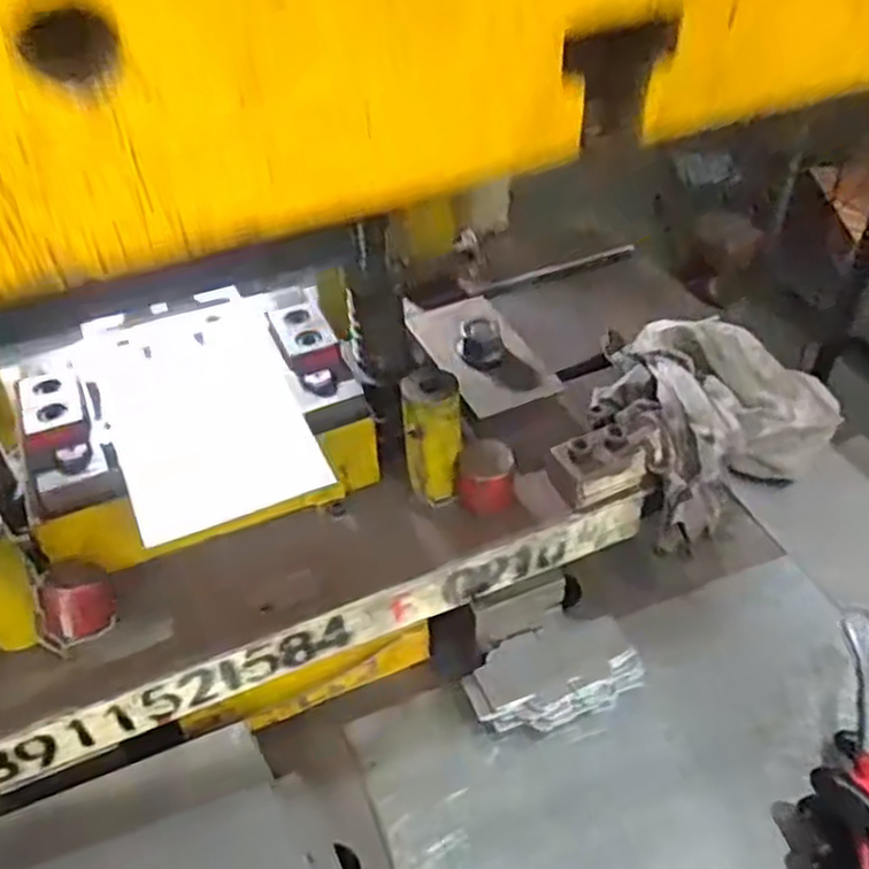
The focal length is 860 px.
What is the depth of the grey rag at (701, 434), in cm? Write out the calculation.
Edges: (658, 537), (842, 419)
Actual span ≈ 21.5 cm
Apparent span = √((842 − 658)² + (537 − 419)²) = 219 px
Distance from the camera = focal length × actual span ÷ apparent span = 860 × 21.5 ÷ 219 = 84.4 cm
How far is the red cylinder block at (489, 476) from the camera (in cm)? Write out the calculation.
Edges: (485, 438), (485, 515)
Actual span ≈ 5.5 cm
Apparent span = 515 − 438 = 77 px
Distance from the camera = focal length × actual span ÷ apparent span = 860 × 5.5 ÷ 77 = 61.4 cm
